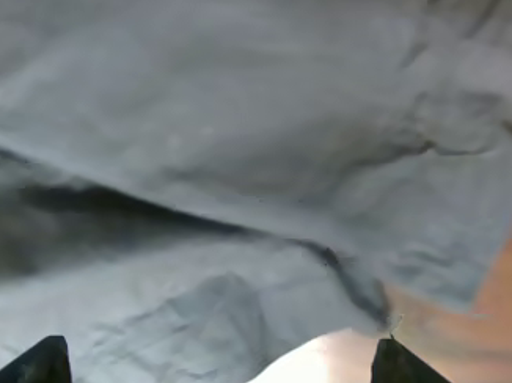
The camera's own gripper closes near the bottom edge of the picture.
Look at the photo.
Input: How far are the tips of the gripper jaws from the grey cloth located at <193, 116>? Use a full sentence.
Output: The straight-line distance between the gripper tips and the grey cloth located at <193, 116> is 18.0cm.
